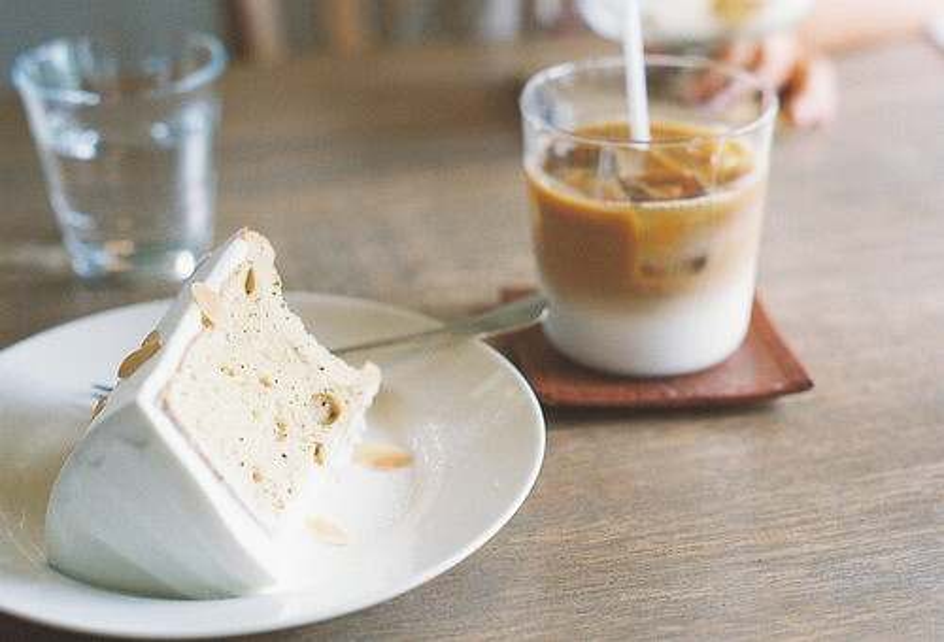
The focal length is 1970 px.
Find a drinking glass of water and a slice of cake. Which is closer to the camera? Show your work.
Drinking glass of water: at (127, 150), depth ≈ 69.3 cm
Slice of cake: at (208, 442), depth ≈ 51.1 cm
Depths: 51.1 < 69.3
Closer: slice of cake
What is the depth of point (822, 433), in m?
0.600
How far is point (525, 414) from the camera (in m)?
0.574
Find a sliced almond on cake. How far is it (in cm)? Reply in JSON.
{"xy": [384, 456], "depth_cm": 58.2}
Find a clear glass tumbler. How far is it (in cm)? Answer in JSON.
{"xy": [646, 212], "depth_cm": 60.3}
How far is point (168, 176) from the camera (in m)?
0.704
